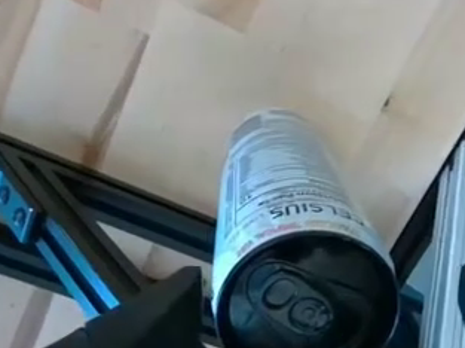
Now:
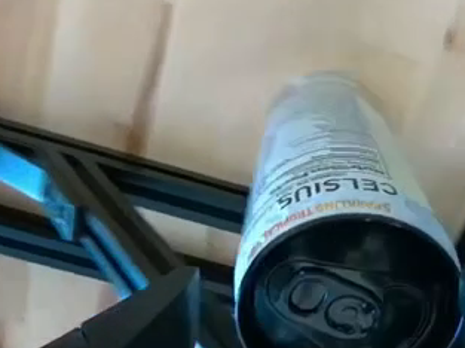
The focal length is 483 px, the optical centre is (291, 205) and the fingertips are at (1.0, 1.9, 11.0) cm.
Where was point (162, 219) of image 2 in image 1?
[112, 231]
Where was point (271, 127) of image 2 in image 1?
[243, 152]
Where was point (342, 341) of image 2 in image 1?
[298, 336]
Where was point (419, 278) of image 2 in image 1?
[367, 291]
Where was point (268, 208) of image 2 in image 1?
[259, 216]
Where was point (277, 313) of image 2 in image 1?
[251, 305]
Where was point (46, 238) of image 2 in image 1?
out of view
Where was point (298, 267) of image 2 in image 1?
[277, 267]
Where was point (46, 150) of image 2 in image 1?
[3, 153]
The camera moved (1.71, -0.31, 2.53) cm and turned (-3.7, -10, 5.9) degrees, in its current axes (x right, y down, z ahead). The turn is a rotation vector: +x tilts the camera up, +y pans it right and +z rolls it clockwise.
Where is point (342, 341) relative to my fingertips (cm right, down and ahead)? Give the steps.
In image 1: (298, 336)
Lens distortion: small
Without the rotation = (298, 336) rotated by (3.7, 10, -5.9) degrees = (395, 300)
Disparity in x = 395 - 342 = 53 px
Pixels from centre = 395 - 291 = 104 px
Depth = (focal length * move right - pixels from centre * move ahead) / disparity = (483 * 1.71 - 104 * 2.53) / 53 = (825.93 - 263.12) / 53 = 562.81 / 53 = 10.6 cm
Right of the camera = (x - centre x) * depth / focal length = (342 - 291) * 10.6 / 483 = 1.1 cm
Down from the camera = (y - centre y) * depth / focal length = (341 - 205) * 10.6 / 483 = 3.0 cm
Offset = (right, down, depth) - fingertips = (1.1, 3.0, 10.6) - (1.0, 1.9, 11.0) = (0.1, 1.1, -0.4) cm
Would closing now pinch that exact spot? yes
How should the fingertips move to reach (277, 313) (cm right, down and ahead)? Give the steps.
In image 1: (251, 305)
Lens distortion: small
Without the rotation = (251, 305) rotated by (3.7, 10, -5.9) degrees = (344, 272)
Disparity in x = 344 - 277 = 67 px
Pixels from centre = 344 - 291 = 53 px
Depth = (focal length * move right - pixels from centre * move ahead) / disparity = (483 * 1.71 - 53 * 2.53) / 67 = (825.93 - 134.09) / 67 = 691.84 / 67 = 10.3 cm
Right of the camera = (x - centre x) * depth / focal length = (277 - 291) * 10.3 / 483 = -0.3 cm
Down from the camera = (y - centre y) * depth / focal length = (313 - 205) * 10.3 / 483 = 2.3 cm
Offset = (right, down, depth) - fingertips = (-0.3, 2.3, 10.3) - (1.0, 1.9, 11.0) = (-1.3, 0.4, -0.7) cm
Would closing now pinch that exact spot? yes
